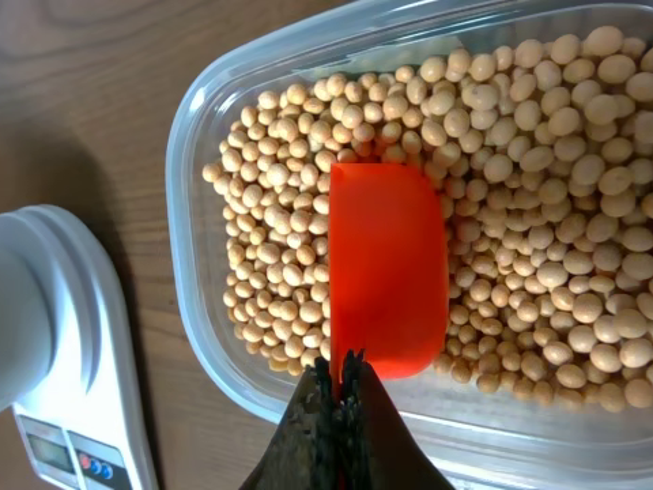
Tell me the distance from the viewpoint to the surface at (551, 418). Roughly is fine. 11 cm
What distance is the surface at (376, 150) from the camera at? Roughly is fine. 13 cm
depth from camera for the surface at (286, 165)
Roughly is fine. 15 cm
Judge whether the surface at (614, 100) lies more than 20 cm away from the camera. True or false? false
